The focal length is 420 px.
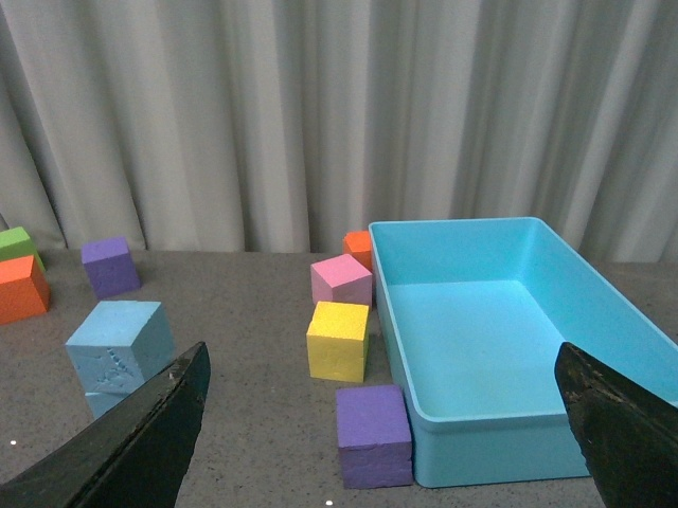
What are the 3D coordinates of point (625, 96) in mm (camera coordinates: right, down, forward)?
(395, -225, 577)

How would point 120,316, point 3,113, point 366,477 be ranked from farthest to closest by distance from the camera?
point 3,113 → point 120,316 → point 366,477

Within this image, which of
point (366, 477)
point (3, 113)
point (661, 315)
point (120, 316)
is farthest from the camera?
point (3, 113)

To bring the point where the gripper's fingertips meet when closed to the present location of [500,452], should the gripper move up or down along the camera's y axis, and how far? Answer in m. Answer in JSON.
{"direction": "down", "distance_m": 0.128}

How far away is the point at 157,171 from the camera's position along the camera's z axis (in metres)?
0.659

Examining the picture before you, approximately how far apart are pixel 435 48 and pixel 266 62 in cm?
23.4

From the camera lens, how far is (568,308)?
0.506 meters

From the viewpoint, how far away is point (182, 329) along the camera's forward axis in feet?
1.776

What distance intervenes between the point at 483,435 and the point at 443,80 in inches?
18.57

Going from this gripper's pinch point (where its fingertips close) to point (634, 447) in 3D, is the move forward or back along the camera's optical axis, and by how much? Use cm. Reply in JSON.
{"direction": "back", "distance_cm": 2.4}

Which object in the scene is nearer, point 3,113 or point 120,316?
point 120,316

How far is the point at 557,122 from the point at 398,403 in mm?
500

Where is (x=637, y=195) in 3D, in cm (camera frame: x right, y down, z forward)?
(47.1, -10.1, 66.1)

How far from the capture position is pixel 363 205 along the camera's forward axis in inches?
26.94

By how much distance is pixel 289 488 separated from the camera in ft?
1.166

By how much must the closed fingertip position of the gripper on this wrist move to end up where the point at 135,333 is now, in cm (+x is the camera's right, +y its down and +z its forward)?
(-18.5, 4.3, 26.4)

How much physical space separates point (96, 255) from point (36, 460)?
28.4 cm

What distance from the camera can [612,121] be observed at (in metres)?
0.595

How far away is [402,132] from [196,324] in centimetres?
42.6

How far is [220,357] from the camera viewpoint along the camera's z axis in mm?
495

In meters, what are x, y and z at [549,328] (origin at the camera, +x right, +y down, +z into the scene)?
(0.266, 0.088, 0.532)

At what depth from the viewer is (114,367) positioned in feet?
1.200

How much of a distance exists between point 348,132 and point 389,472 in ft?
1.546

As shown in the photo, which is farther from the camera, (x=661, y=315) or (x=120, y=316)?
(x=661, y=315)

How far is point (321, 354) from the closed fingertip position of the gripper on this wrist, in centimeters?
35.0

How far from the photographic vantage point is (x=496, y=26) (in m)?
0.575

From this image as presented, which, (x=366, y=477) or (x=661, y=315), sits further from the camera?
(x=661, y=315)
